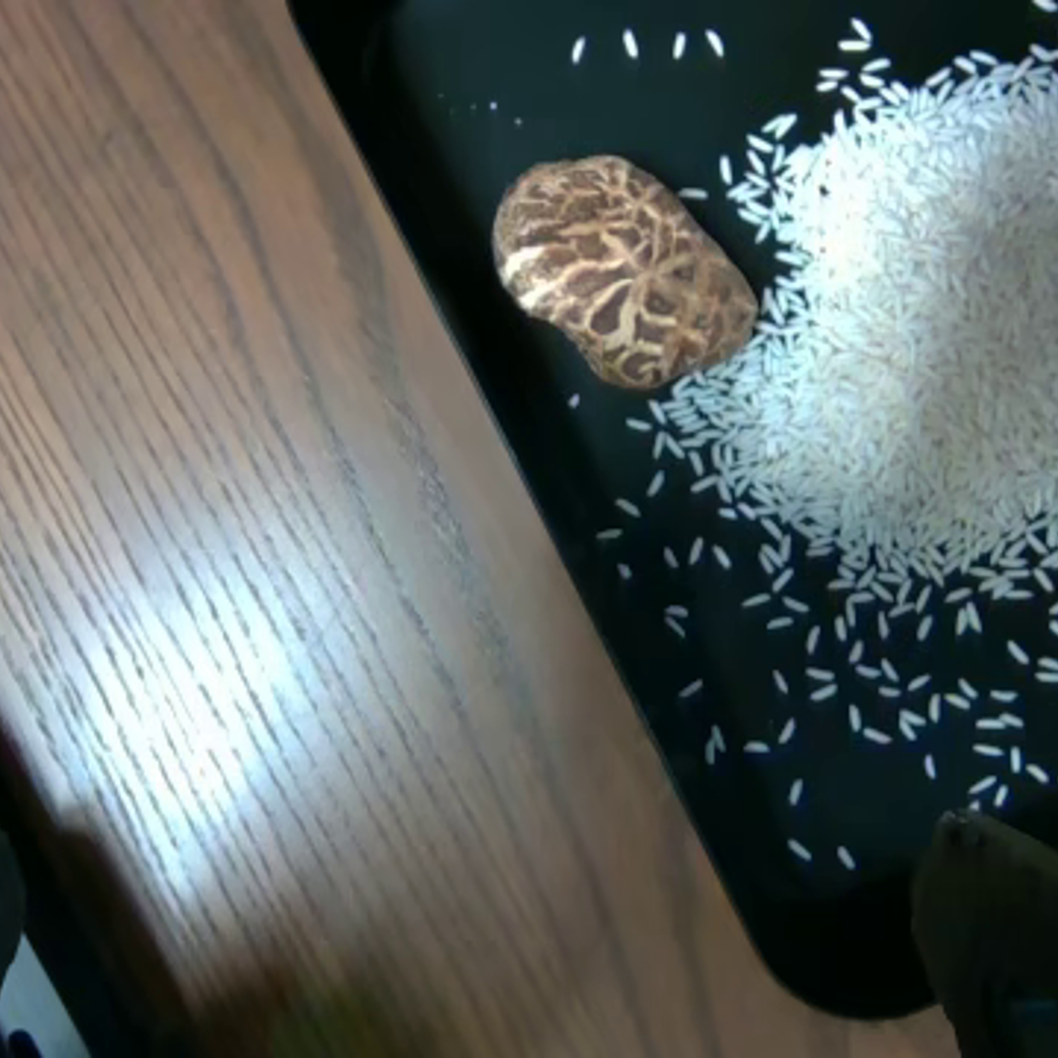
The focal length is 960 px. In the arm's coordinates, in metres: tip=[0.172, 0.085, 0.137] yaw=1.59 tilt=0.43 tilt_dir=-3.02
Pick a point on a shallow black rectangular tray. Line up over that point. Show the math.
Shallow black rectangular tray: pixel (465, 98)
Spot straight below the gripper: (490, 642)
Error right in the image ≈ -0.007 m
Error up in the image ≈ 0.136 m
Image right, in the arm's axes = (cos(yaw), sin(yaw)) = (cos(1.59), sin(1.59)) = (-0.019, 1.000)
Image up, in the arm's axes = (-sin(yaw), cos(yaw)) = (-1.000, -0.019)
Move = error right × image right + error up × image up = -0.007 × (-0.019, 1.000) + 0.136 × (-1.000, -0.019) = (-0.136, -0.010) m
Target = tip + move = (0.172, 0.085) + (-0.136, -0.010) = (0.036, 0.075) m
Distance to move = √((-0.136)² + (-0.010)²) = 0.136 m
Lined up already (within 0.02 m)? 0.136 ≥ 0.02, so no
